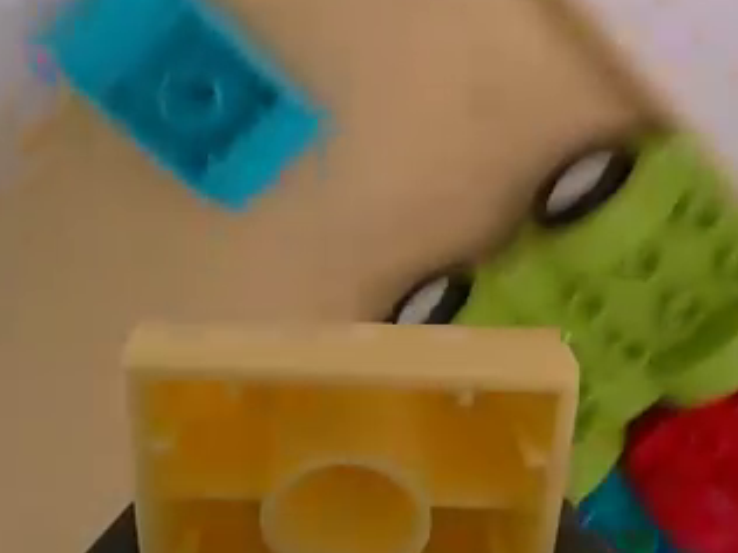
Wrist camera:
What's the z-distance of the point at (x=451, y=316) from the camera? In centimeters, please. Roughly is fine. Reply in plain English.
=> The point at (x=451, y=316) appears at a camera distance of 21 cm.
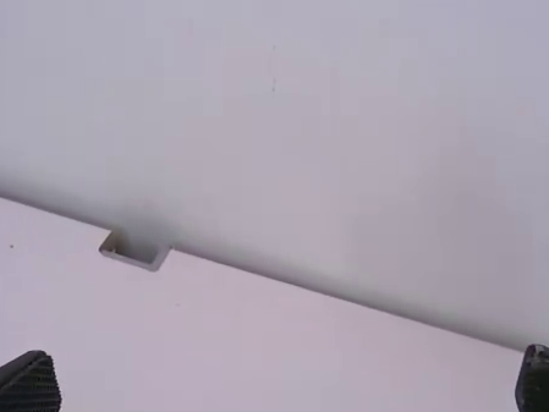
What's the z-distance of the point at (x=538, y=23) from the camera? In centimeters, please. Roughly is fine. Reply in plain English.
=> The point at (x=538, y=23) appears at a camera distance of 27 cm.
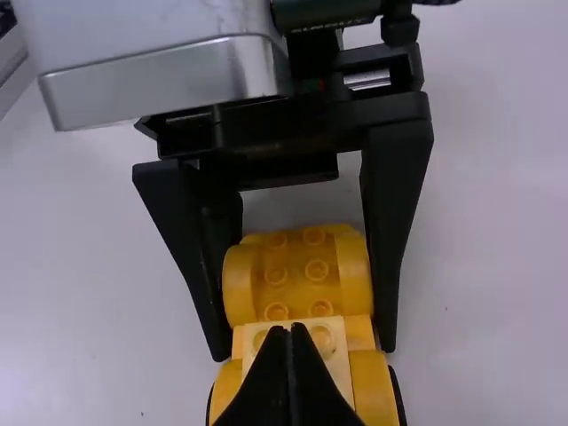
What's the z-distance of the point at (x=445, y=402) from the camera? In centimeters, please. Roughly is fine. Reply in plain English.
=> The point at (x=445, y=402) appears at a camera distance of 12 cm.
